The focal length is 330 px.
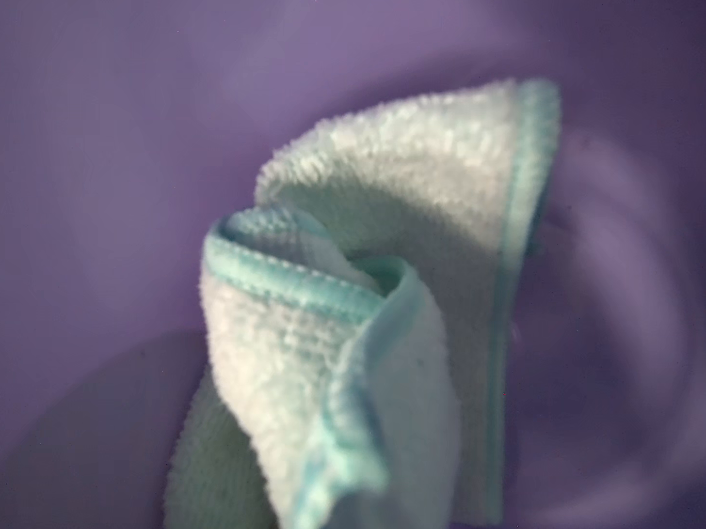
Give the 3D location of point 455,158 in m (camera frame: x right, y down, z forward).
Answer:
(0.022, -0.021, 0.072)

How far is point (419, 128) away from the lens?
0.069 metres

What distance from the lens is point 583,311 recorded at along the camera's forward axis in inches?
5.59

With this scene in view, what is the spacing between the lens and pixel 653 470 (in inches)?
5.68

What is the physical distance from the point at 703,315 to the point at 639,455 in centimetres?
5.9

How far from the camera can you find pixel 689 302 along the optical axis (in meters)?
0.134

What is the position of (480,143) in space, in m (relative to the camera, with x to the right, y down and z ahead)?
(0.025, -0.023, 0.067)

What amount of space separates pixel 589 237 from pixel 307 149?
122mm

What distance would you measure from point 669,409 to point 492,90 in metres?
0.152

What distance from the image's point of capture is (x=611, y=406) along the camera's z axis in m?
0.144

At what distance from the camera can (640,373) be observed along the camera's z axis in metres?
0.141

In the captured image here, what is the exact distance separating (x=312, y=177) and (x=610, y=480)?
6.92 inches

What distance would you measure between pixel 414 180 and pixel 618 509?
0.171 meters

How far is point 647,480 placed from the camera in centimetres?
14.5

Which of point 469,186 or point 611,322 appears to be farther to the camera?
point 611,322

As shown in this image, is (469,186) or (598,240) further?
(598,240)

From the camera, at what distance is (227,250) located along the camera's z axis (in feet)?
0.208

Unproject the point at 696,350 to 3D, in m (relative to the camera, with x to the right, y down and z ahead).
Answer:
(0.134, 0.031, 0.136)

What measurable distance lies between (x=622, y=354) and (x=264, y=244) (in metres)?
0.154

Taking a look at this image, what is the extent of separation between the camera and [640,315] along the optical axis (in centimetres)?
13.8
